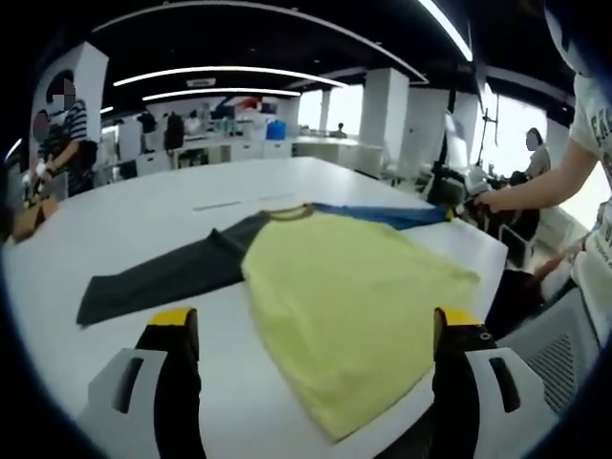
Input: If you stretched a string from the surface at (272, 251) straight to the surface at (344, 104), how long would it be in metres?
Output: 5.58m
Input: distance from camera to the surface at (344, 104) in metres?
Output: 4.75m
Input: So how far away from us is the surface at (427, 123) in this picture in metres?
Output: 3.60m
